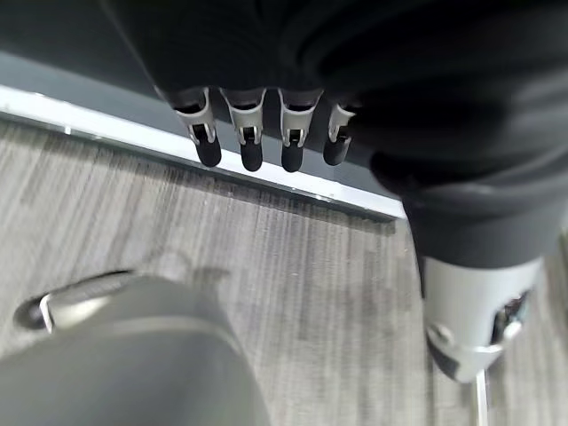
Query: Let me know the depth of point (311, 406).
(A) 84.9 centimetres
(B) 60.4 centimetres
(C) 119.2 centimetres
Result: (B)
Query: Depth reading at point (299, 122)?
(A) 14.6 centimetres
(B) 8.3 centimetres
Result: (A)
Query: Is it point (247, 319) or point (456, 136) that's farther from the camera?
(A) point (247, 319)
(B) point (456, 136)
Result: (A)
